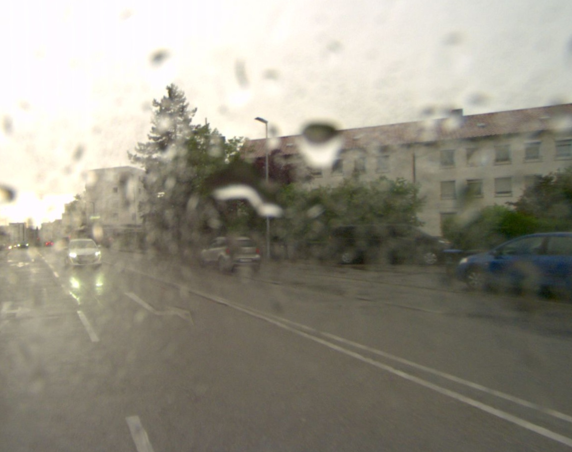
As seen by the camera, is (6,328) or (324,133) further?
(324,133)

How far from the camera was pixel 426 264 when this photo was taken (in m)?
23.4

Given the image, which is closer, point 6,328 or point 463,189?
point 6,328

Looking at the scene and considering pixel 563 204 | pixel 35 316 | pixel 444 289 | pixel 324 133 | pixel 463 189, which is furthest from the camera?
pixel 324 133

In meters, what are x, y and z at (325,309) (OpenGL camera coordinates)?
(0.69, -1.80, -10.42)

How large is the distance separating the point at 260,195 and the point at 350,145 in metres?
16.8

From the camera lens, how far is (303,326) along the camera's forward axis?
27.3 ft

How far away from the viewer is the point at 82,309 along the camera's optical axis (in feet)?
31.8

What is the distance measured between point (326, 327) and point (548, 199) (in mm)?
20494

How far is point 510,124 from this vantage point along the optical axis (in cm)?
4478

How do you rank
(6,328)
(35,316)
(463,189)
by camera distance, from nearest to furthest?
(6,328) < (35,316) < (463,189)

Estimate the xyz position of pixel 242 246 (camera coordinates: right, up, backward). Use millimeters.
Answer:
(-1869, -804, -18040)

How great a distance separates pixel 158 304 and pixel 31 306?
3.24 metres

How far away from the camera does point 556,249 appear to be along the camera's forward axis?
41.5 feet

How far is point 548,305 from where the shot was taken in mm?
12420

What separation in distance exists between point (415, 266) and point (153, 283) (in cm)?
1359

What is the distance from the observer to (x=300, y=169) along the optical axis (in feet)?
152

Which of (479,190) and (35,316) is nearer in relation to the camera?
(35,316)

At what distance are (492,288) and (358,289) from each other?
3.27 meters

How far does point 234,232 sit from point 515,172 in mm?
24545

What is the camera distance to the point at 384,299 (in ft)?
42.0

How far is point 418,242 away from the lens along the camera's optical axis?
2338cm

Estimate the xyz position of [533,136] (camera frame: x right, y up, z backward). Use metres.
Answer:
(18.11, 6.93, -43.14)
